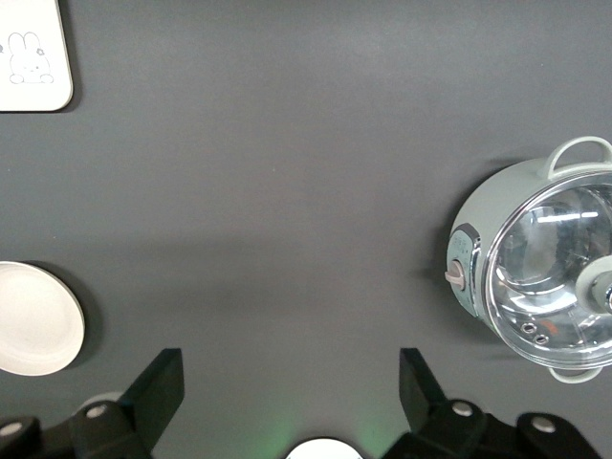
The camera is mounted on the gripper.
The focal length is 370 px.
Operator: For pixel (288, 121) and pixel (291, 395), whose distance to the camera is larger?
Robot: pixel (291, 395)
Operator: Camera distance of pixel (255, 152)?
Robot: approx. 51.6 cm
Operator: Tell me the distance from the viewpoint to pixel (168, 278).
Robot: approx. 57.2 cm
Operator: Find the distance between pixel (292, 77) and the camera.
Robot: approx. 48.7 cm
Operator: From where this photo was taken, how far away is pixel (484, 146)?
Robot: approx. 50.4 cm
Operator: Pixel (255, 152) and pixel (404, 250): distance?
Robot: approx. 25.9 cm
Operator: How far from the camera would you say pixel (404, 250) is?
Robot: approx. 54.9 cm
